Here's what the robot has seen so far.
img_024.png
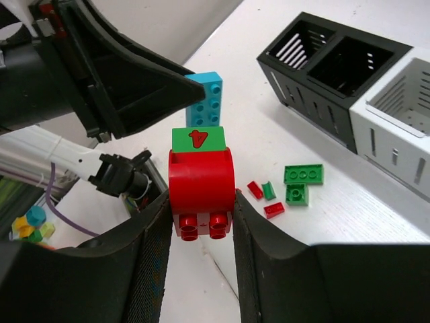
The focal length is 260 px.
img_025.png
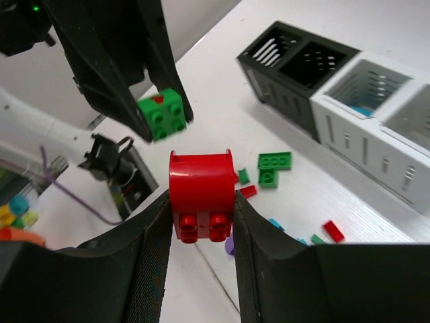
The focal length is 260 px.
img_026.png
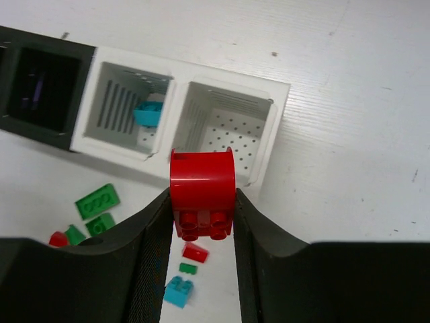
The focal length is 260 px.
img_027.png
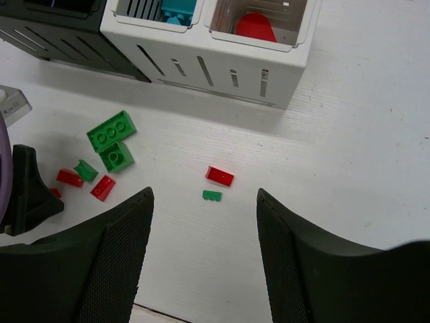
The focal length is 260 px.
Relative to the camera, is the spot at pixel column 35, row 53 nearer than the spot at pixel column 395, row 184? No.
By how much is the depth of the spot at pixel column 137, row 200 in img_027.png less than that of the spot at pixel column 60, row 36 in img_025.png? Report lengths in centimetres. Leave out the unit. 6.0
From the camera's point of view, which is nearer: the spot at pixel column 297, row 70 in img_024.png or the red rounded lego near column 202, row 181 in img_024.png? red rounded lego near column 202, row 181 in img_024.png
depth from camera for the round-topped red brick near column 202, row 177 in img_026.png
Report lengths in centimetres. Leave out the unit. 12.9
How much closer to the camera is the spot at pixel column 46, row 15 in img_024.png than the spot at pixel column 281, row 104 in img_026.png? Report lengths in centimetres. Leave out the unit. 6.3
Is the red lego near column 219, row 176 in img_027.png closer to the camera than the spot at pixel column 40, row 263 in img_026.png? No.
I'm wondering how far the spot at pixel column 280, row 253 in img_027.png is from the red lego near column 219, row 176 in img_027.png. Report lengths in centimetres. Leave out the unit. 24.3
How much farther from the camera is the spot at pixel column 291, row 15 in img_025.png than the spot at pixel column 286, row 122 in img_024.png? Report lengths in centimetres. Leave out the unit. 16.9
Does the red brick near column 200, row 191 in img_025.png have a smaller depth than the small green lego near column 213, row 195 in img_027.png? Yes.
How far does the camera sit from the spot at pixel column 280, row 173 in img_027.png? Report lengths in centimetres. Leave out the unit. 33.7
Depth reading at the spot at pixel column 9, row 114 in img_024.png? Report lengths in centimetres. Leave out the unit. 18.5
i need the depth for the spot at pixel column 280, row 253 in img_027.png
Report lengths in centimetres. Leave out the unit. 9.3
